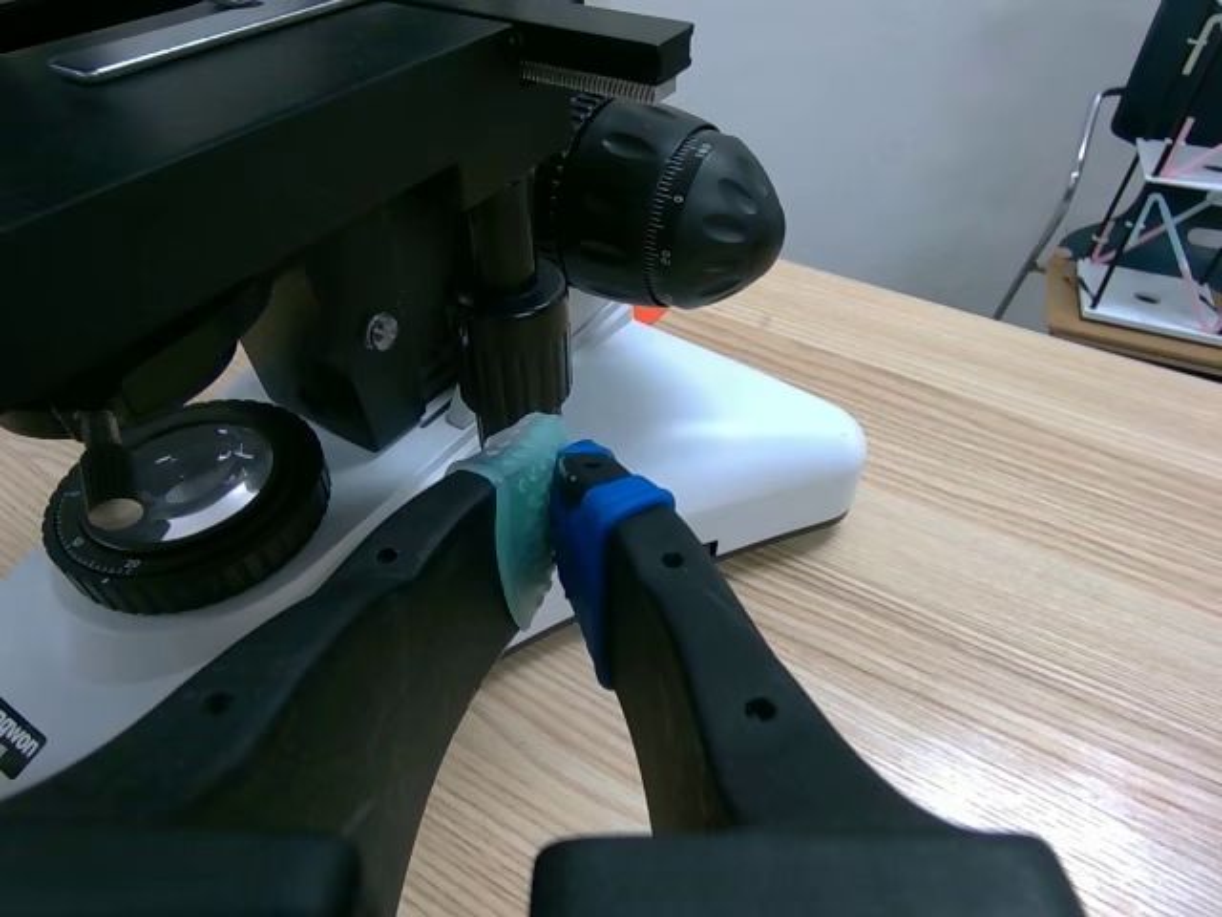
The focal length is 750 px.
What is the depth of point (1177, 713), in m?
0.233
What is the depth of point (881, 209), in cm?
121.2
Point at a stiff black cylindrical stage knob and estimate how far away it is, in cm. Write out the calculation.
Pixel: (659, 209)
Endpoints: (646, 302), (676, 110)
Size in the image = sqrt((676 - 646)^2 + (302 - 110)^2) = 194 px
Real size: about 5.0 cm
Distance = focal length * real size / size in the image = 750 * 5.0 / 194 = 19.3 cm
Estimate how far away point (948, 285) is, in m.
1.253
